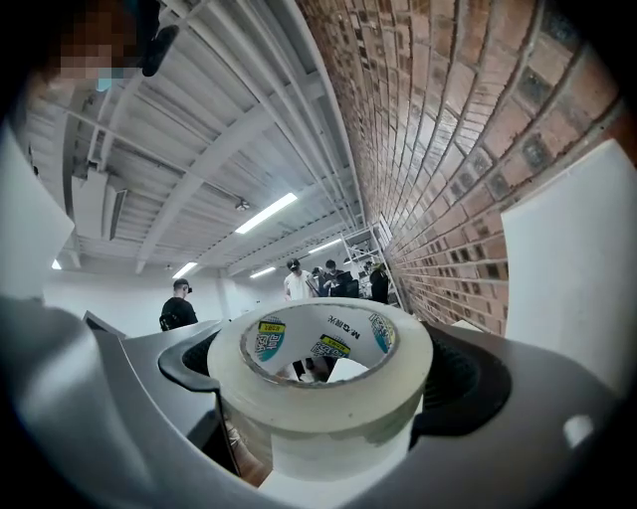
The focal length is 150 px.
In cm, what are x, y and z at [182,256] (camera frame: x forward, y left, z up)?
(319.1, 358.9, -12.6)

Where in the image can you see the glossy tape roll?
(298, 398)

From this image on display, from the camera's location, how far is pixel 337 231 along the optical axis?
4193 millimetres

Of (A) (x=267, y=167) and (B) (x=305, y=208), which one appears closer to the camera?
(A) (x=267, y=167)

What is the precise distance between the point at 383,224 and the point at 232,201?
8.006 feet

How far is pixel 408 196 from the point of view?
1.729 ft

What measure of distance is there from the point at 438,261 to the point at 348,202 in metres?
2.665

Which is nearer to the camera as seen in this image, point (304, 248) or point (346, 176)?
point (346, 176)

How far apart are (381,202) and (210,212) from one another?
9.237ft

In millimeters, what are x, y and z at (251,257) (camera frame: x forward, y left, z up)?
(4373, 2049, -175)

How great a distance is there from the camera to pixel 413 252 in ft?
2.571

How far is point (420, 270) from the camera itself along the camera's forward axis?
76.8cm

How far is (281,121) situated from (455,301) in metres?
2.076

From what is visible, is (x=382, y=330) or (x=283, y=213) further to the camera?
(x=283, y=213)

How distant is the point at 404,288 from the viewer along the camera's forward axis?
1.572 meters

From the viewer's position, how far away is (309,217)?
3595mm

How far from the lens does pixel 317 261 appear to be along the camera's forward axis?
4.409 meters

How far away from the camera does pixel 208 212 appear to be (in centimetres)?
235.0
